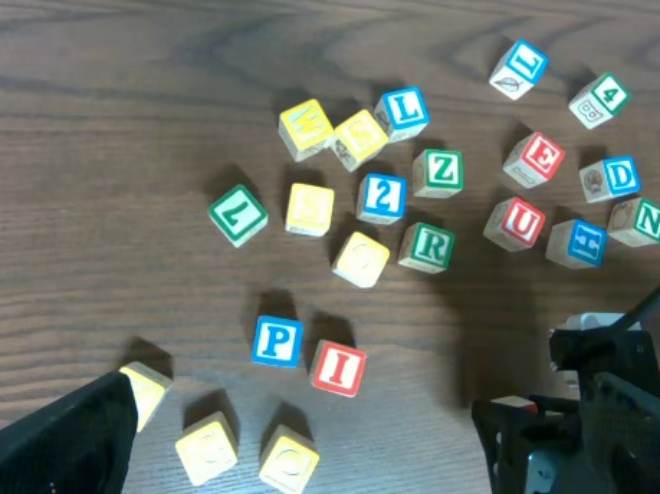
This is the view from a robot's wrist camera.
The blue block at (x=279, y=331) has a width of 3.0 cm.
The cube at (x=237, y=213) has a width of 3.2 cm.
